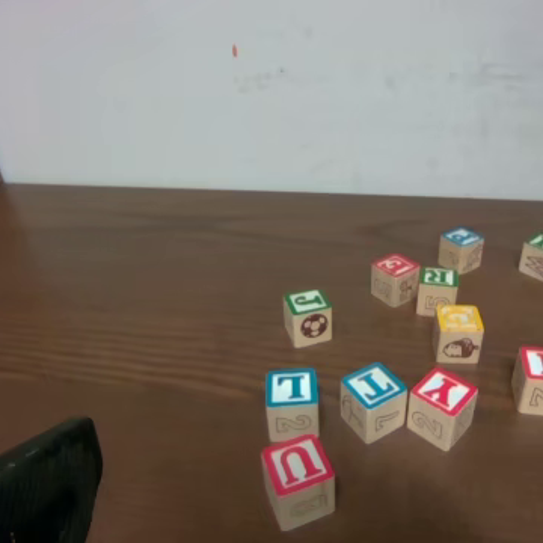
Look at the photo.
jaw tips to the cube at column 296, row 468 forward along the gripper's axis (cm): 11
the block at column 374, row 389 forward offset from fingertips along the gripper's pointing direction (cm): 16
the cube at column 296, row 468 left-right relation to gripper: left
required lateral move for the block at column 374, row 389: right
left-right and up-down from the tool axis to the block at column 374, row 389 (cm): right 3, then down 12
